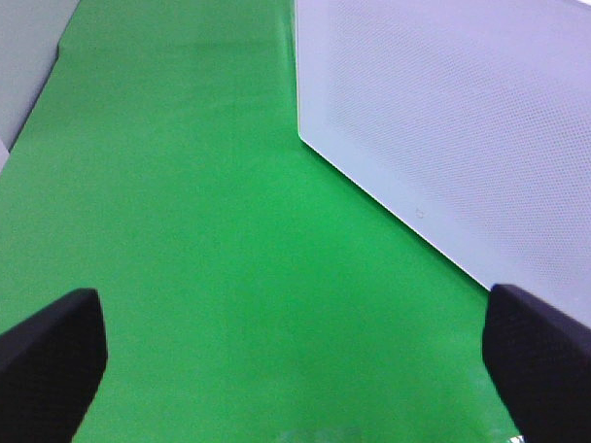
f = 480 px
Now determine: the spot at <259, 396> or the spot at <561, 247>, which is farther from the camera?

the spot at <259, 396>

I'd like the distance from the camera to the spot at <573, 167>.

285 millimeters

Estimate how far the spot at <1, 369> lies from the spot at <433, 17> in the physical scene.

309 millimeters

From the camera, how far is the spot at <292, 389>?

377 millimeters

